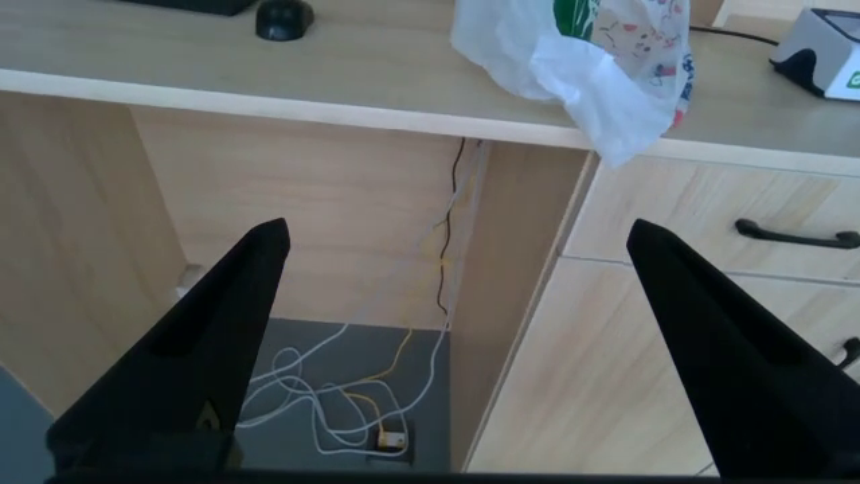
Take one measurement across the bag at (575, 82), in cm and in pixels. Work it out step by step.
True span ~ 18.2 cm
Edges: (496, 82), (691, 82)
Span in the image = 691 - 496 = 195 px
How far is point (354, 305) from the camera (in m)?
1.227
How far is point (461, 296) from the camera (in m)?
1.083
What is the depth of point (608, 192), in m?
0.415
